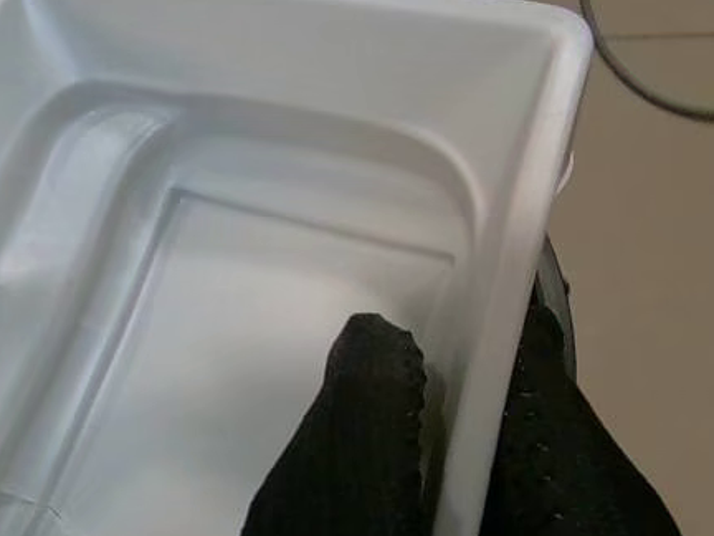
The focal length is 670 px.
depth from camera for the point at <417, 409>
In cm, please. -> Somewhere near 6.7 centimetres.
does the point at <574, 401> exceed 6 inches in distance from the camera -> No.
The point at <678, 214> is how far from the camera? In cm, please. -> It's about 51.2 centimetres away.
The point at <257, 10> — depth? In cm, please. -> Looks like 11.2 centimetres.
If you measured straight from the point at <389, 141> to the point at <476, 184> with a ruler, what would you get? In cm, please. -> Roughly 2.0 centimetres in a straight line.
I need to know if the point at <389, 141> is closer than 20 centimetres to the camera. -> Yes.
